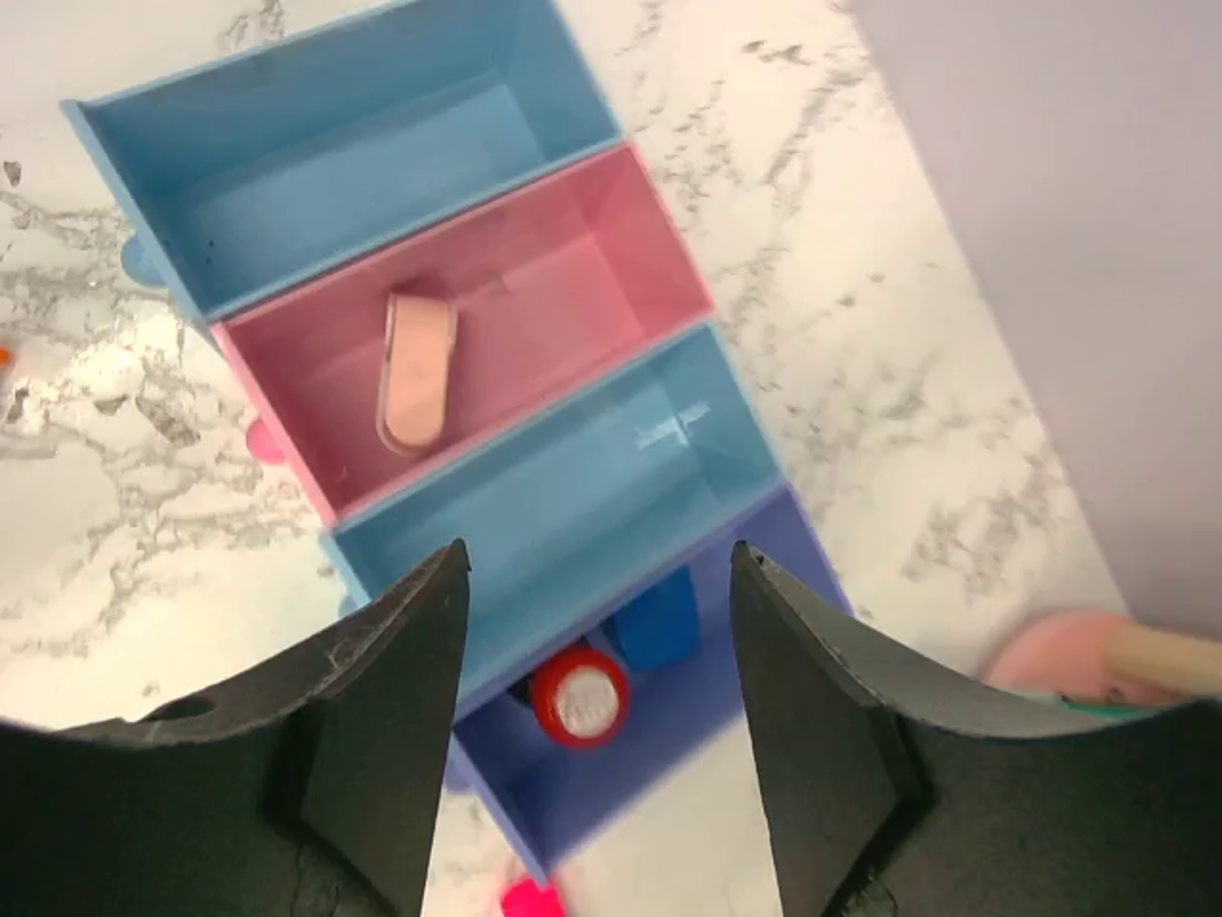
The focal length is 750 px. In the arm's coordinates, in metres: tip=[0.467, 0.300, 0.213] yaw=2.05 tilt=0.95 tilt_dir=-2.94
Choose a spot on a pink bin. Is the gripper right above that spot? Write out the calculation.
Pink bin: pixel (569, 276)
Going straight down, the gripper lands at: (442, 523)
Offset right in the picture: about 0.058 m
Offset up in the picture: about 0.114 m
Picture right, in the arm's axes = (cos(yaw), sin(yaw)) = (cos(2.05), sin(2.05)) = (-0.461, 0.887)
Picture up, in the arm's axes = (-sin(yaw), cos(yaw)) = (-0.887, -0.461)
Move = offset right * picture right + offset up * picture up = 0.058 * (-0.461, 0.887) + 0.114 * (-0.887, -0.461) = (-0.128, -0.001) m
Target = tip + move = (0.467, 0.300) + (-0.128, -0.001) = (0.339, 0.299) m
Distance to move = sqrt((-0.128)^2 + (-0.001)^2) = 0.128 m
Lined up (within 0.02 m)? 0.128 >= 0.02, so no
